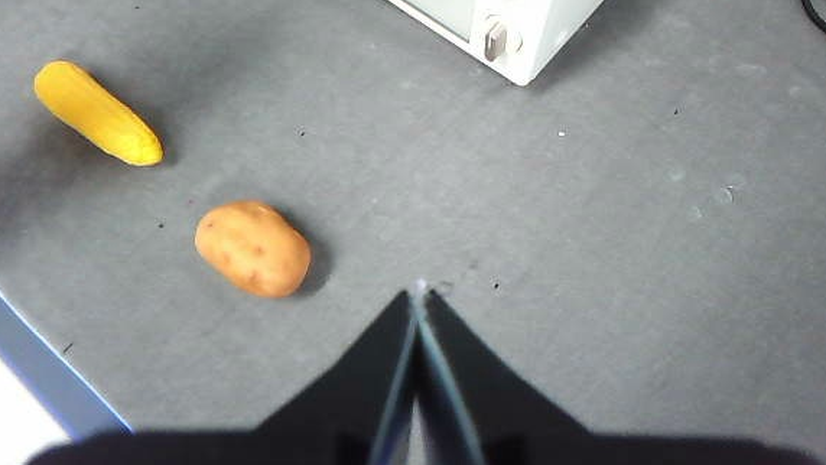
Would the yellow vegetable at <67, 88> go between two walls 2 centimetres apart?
No.

